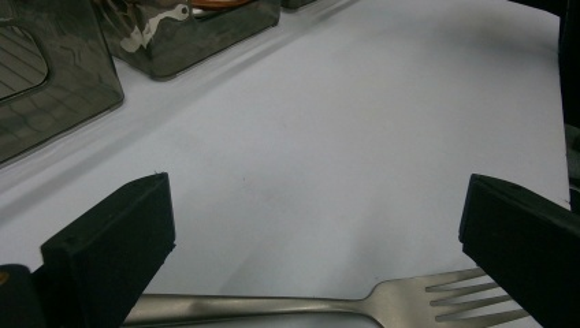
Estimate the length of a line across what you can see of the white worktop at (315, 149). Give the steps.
Actual size ≈ 33.7 cm
Edges: (38, 149), (564, 149)
Size in the image = 564 − 38 = 526 px
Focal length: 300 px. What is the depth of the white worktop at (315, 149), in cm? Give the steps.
Depth = focal length × actual size / size in the image = 300 × 33.7 / 526 = 19.2 cm
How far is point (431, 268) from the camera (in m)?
0.14
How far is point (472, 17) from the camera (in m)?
0.38
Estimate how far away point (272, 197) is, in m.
0.15
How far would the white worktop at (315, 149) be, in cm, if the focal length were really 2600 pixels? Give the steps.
Depth = focal length × actual size / size in the image = 2600 × 33.7 / 526 = 166.6 cm
